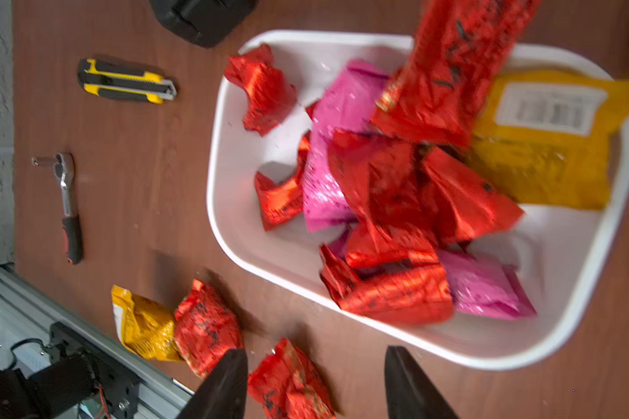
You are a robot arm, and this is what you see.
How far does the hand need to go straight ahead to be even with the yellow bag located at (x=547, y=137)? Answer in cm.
6.9
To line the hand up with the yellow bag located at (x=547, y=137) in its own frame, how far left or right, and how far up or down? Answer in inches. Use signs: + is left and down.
(-4.1, -2.1)
